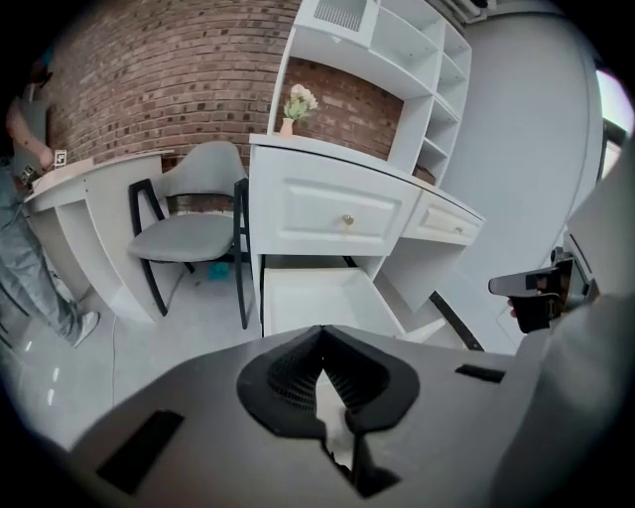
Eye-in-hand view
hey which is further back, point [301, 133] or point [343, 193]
point [301, 133]
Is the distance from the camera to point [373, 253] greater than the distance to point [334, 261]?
no
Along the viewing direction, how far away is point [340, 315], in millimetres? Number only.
457
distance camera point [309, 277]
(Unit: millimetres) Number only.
481
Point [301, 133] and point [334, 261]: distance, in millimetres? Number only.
711
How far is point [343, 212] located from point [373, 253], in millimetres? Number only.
167
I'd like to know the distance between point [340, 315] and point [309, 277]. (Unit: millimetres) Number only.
159
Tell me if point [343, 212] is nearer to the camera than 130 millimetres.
no
